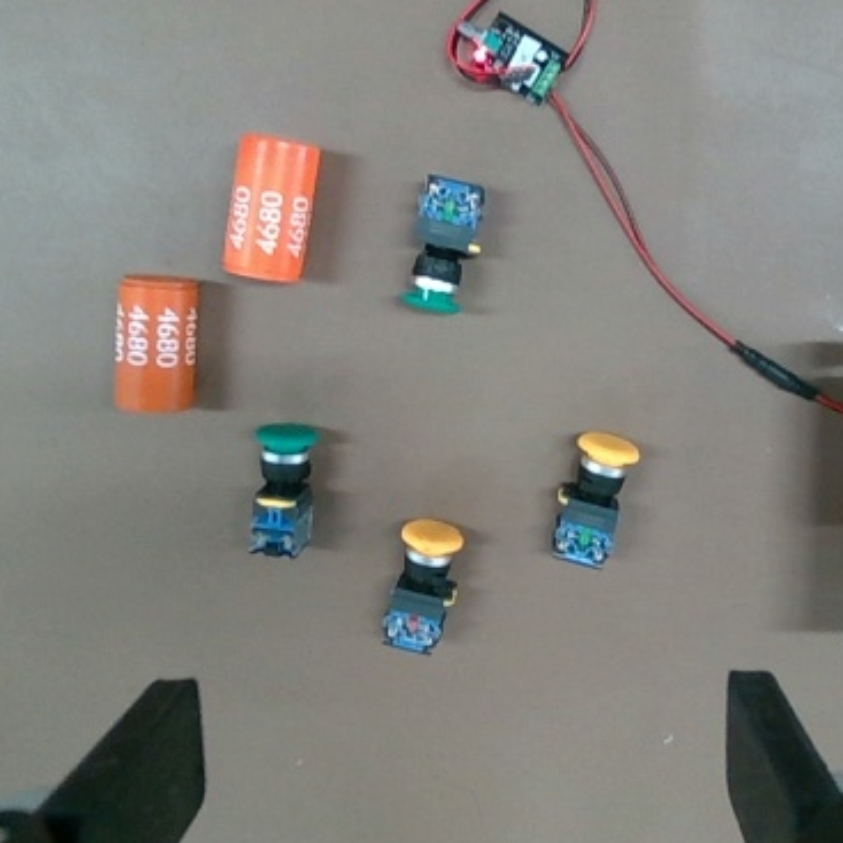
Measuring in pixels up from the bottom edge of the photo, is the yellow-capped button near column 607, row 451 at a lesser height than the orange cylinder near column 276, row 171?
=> yes
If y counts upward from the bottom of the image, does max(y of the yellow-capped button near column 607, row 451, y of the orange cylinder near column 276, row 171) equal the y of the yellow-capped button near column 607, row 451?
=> no
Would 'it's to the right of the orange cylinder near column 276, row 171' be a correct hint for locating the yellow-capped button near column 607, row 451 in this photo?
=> yes
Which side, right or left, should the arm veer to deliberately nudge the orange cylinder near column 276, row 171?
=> left
